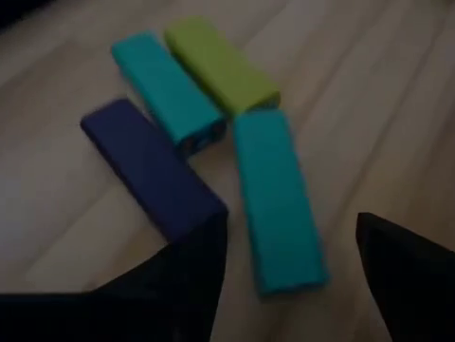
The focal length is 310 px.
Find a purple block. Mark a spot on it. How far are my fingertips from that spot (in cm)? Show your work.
Where the fingertips would meet: at (294, 227), depth: about 11.0 cm
Purple block: at (178, 200), depth: about 11.6 cm
Forward = object depth - fingertip depth = 11.6 - 11.0 = 0.6 cm
Right of the fingertips: about -4.3 cm
Down from the fingertips: about -0.9 cm
Straight-line distance = sqrt(forward^2 + right^2 + down^2) = sqrt(0.6^2 + (-4.3)^2 + (-0.9)^2) = 4.4 cm
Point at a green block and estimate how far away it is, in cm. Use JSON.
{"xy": [243, 89], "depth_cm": 14.4}
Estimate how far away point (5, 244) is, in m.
0.12
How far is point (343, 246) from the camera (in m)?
0.12
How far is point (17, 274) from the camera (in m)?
0.11
